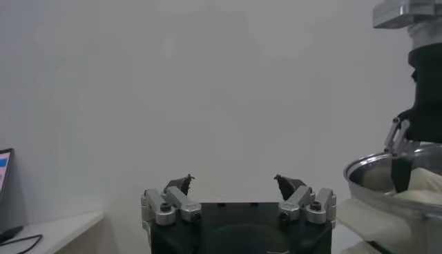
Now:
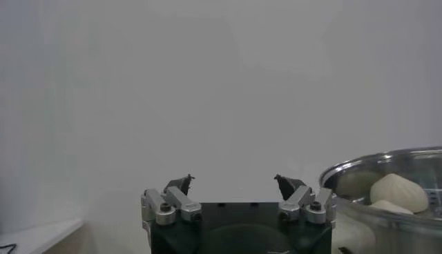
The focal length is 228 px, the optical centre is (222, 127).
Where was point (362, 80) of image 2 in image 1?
[383, 73]
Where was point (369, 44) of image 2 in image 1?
[392, 35]
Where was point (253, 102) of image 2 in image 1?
[271, 96]
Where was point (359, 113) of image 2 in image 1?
[380, 107]
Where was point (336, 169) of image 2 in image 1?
[361, 163]
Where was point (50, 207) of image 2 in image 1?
[71, 200]
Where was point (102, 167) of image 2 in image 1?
[121, 162]
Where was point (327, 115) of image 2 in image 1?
[347, 109]
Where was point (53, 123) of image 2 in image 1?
[73, 118]
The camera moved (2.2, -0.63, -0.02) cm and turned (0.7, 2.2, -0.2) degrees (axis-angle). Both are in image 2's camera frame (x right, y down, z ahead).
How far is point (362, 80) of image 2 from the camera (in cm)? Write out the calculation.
In image 1: (383, 73)
Lens distortion: small
Without the rotation = (383, 73) rotated by (-0.7, -2.2, 0.2) degrees = (370, 78)
Shift in x = 370 − 362 = 8 px, too small to triangulate
Depth by eye ≈ 58.7 cm
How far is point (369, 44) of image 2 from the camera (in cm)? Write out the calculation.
In image 1: (392, 35)
Lens distortion: small
Without the rotation = (392, 35) rotated by (-0.7, -2.2, 0.2) degrees = (378, 41)
Shift in x = 378 − 369 = 9 px, too small to triangulate
Depth by eye ≈ 57.8 cm
